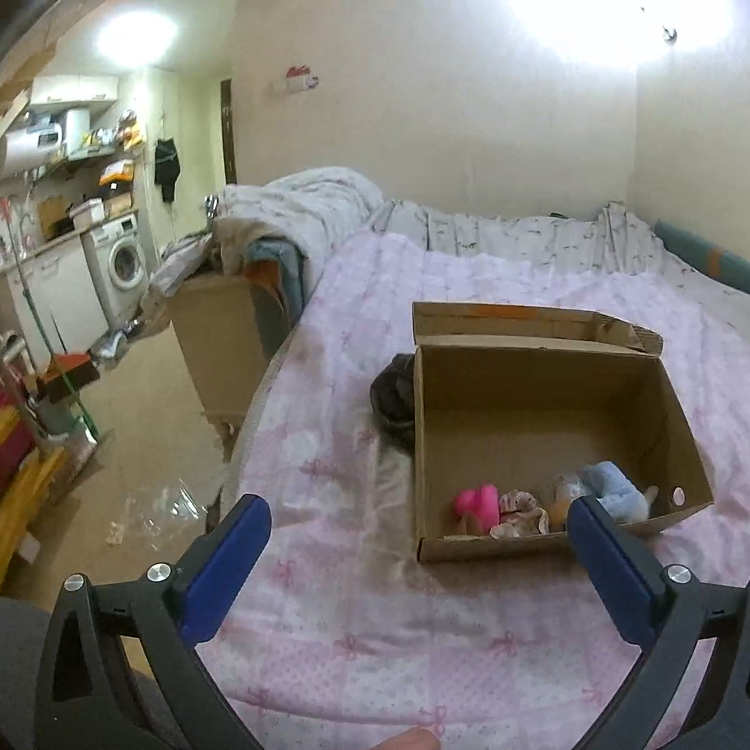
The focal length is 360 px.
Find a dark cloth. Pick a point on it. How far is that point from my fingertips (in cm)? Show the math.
Where the fingertips would meet: at (418, 485), depth ≈ 13.1 cm
Dark cloth: at (392, 396), depth ≈ 43.5 cm
Ahead = object depth − fingertip depth = 43.5 − 13.1 = 30.4 cm
Right of the fingertips ≈ -3.2 cm
Down from the fingertips ≈ -3.1 cm
Total distance = √(ahead² + right² + down²) = √(30.4² + (-3.2)² + (-3.1)²) = 30.7 cm
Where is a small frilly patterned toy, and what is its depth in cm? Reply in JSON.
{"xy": [518, 511], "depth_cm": 31.7}
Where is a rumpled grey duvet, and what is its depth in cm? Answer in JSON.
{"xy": [307, 202], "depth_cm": 74.0}
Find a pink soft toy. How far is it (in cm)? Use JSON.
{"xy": [476, 503], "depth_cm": 31.2}
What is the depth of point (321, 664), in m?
0.209
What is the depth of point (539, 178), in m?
1.489
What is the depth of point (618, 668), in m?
0.196
